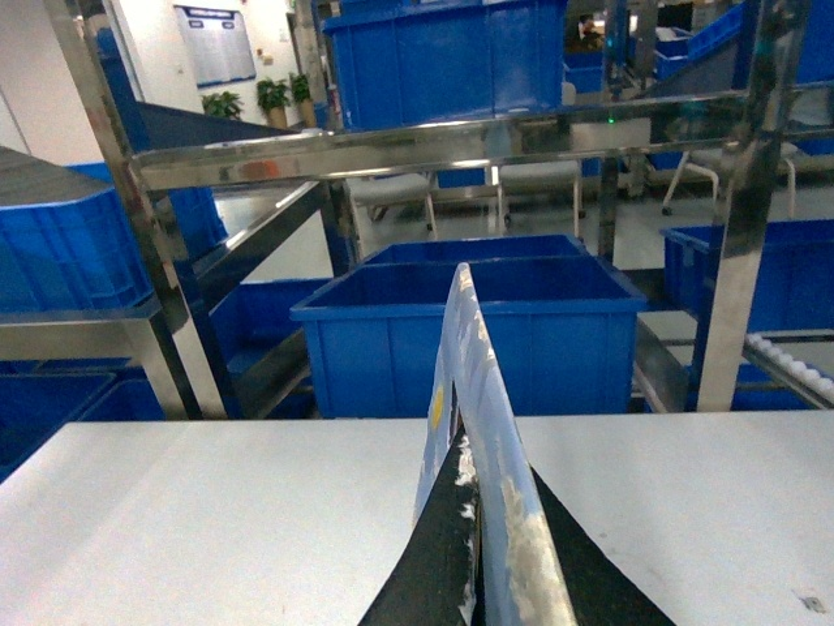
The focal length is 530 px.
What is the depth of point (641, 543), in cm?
47.7
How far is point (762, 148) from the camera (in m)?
0.480
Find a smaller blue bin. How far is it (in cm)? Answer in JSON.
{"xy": [452, 251], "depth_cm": 129.8}
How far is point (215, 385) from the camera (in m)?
0.714
